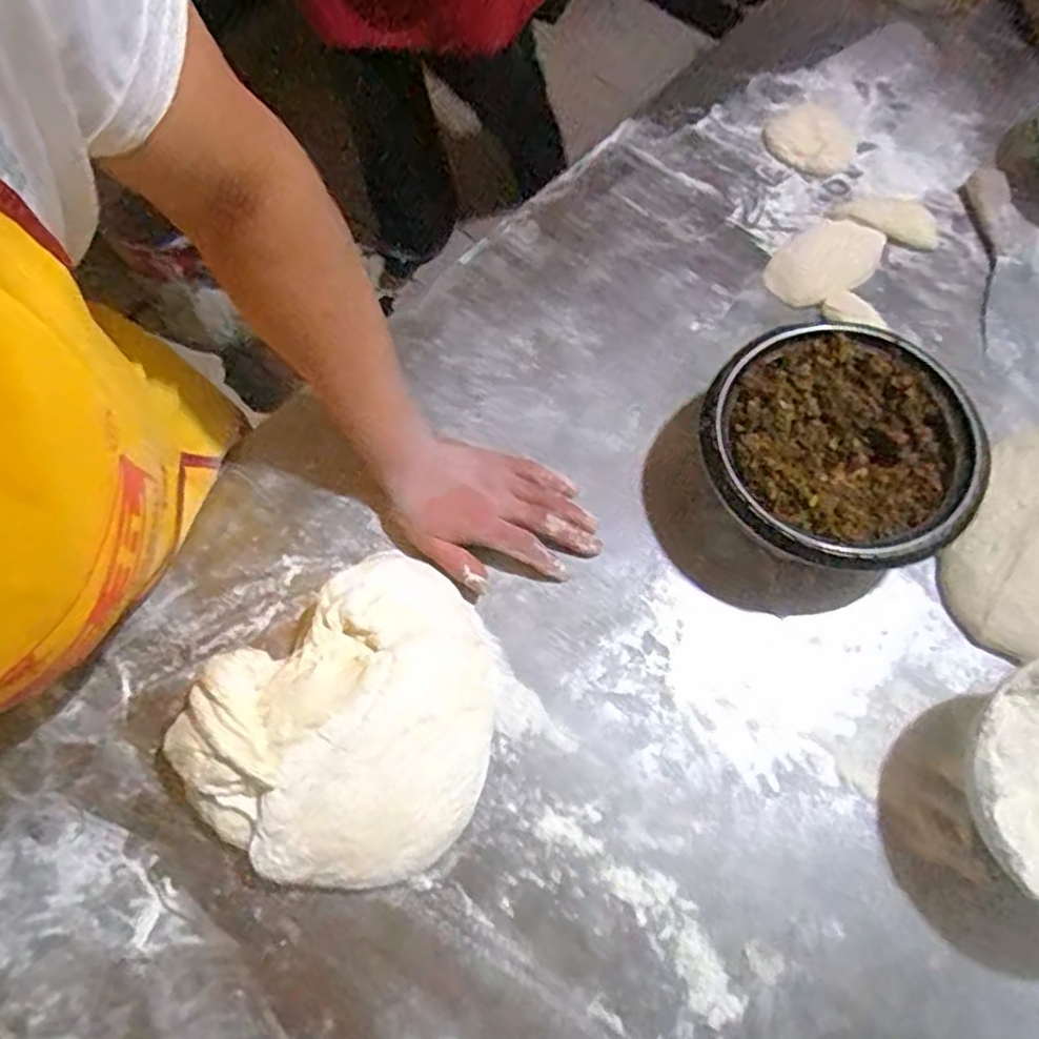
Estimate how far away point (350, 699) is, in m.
0.465
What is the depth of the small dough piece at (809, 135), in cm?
75.7
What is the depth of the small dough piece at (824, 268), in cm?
68.5
